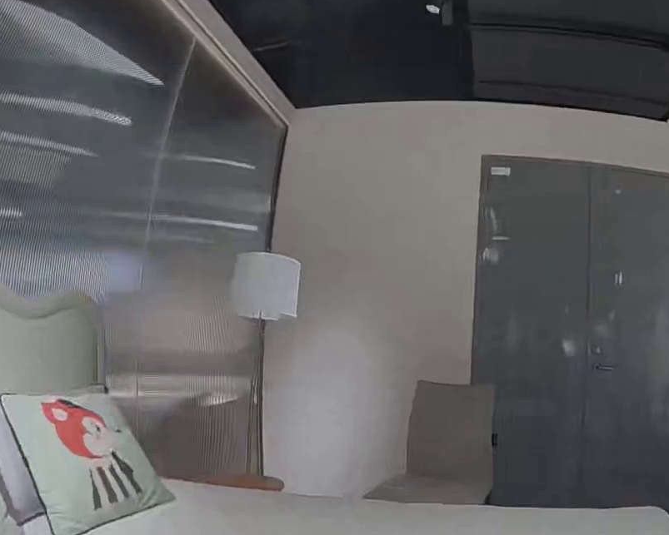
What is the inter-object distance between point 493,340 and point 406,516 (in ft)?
5.957

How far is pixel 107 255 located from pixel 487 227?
2.129 metres

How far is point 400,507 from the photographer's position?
116.4cm

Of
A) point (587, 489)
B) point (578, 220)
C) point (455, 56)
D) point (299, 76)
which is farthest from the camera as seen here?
point (299, 76)

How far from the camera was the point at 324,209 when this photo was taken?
3.258 m

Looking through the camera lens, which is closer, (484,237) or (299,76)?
(484,237)

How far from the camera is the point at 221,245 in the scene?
278.6 centimetres

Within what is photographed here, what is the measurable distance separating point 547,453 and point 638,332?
3.159ft

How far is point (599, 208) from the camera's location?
8.893ft

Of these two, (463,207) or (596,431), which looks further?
(463,207)

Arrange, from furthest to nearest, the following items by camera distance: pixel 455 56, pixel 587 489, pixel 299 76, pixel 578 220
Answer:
pixel 299 76 → pixel 455 56 → pixel 578 220 → pixel 587 489

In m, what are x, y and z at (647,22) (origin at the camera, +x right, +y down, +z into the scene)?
(1.433, -1.438, 1.984)

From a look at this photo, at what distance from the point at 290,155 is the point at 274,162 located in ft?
0.431

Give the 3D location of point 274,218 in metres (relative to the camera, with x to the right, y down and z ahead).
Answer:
(-0.421, -0.346, 3.359)

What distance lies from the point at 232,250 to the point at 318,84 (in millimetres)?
1494

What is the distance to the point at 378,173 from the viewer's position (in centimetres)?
320.7

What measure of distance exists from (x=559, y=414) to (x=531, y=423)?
0.181m

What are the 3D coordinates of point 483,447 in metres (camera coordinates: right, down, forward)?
(0.601, 0.737, 1.781)

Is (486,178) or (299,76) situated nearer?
(486,178)

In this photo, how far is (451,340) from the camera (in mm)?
2791

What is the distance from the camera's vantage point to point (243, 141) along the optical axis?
3.012 meters

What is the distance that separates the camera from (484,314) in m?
2.768

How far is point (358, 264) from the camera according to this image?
121.25 inches
